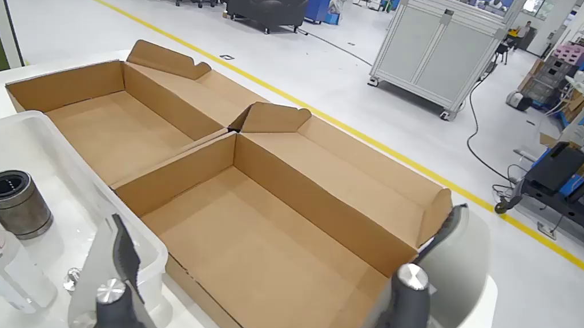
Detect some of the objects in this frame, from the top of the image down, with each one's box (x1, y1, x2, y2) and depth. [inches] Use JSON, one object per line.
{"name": "open cardboard box", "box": [6, 40, 264, 188], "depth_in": 20.7}
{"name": "small metal part", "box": [96, 278, 126, 305], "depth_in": 3.2}

